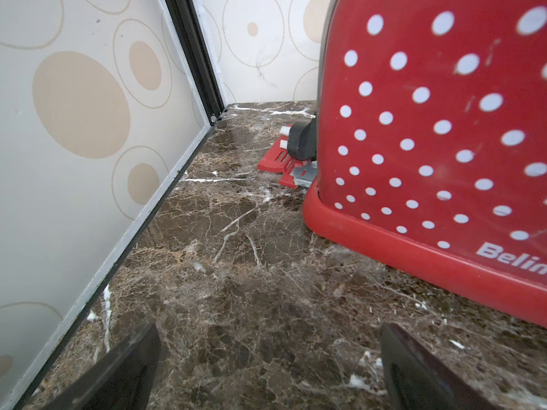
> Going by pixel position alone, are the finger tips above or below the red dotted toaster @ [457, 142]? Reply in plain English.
In the image, the finger tips are below the red dotted toaster @ [457, 142].
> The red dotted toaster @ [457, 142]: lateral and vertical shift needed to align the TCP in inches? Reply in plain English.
It needs 3.4 inches right and 2.5 inches up.
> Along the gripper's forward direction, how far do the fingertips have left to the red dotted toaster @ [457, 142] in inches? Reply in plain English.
1.7 inches along the approach axis.
